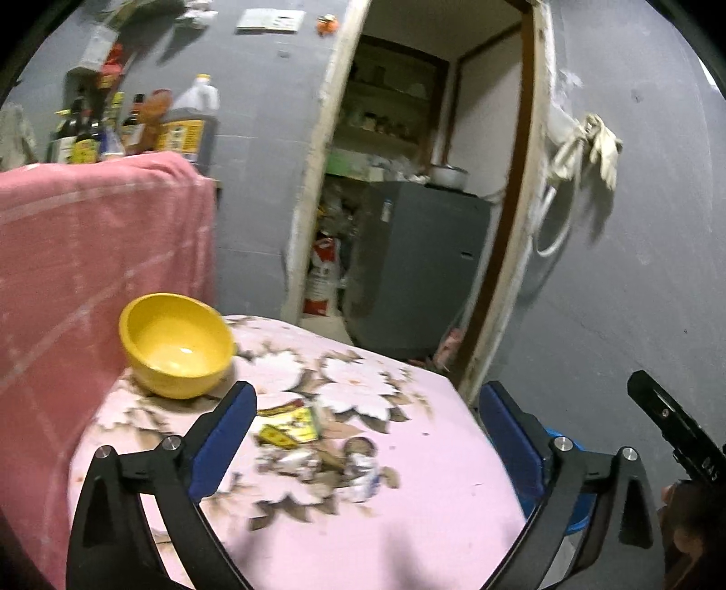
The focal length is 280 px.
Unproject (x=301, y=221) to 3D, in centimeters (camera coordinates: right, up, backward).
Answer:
(-16.2, 21.8, -68.3)

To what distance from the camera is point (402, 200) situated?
3.475 ft

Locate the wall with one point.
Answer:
[635,272]

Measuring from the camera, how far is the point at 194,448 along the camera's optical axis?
0.062 metres

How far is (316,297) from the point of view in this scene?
5.541 ft

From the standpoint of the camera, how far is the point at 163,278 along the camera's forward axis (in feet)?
1.115

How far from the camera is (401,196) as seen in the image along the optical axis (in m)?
1.054

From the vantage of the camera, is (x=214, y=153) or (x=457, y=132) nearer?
(x=214, y=153)

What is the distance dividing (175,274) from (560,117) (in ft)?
3.737

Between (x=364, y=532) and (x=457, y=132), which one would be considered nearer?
(x=364, y=532)

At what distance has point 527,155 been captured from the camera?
765 mm

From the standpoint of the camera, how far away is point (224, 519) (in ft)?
0.490

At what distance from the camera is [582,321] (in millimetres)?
681

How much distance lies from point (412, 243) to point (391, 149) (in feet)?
3.761

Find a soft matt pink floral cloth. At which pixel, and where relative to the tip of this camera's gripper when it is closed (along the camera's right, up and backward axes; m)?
[409, 454], offset (0.050, -0.132, -0.149)

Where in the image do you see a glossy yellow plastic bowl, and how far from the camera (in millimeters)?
(177, 345), 301 millimeters

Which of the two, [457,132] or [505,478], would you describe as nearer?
[505,478]

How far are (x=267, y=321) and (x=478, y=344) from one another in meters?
0.834

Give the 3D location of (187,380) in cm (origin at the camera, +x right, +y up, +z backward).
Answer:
(-16.7, -7.0, -21.8)

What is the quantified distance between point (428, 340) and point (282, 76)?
4.124ft
